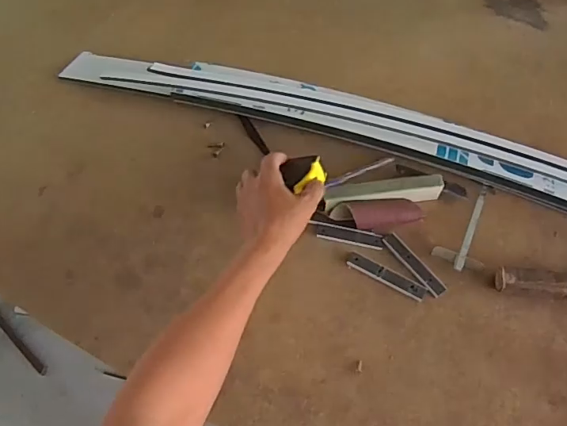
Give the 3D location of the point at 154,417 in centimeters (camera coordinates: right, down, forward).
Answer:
(-10.0, 14.6, 33.2)

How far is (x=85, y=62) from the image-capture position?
72.4 cm

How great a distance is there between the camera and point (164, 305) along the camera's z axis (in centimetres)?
54.5

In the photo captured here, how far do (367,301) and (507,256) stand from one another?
19.0cm

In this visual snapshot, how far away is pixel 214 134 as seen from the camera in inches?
25.66

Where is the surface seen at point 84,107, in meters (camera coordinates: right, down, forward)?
(-0.298, -0.162, 0.678)

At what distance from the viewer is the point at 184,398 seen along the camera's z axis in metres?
0.36

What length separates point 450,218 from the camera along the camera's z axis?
22.82 inches

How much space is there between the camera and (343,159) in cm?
61.7

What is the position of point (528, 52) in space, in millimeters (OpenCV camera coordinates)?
(427, -306, 775)

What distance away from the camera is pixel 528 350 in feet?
1.63

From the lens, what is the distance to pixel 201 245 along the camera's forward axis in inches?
22.86

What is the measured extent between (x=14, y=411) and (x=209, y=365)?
904 mm

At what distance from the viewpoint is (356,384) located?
0.49m
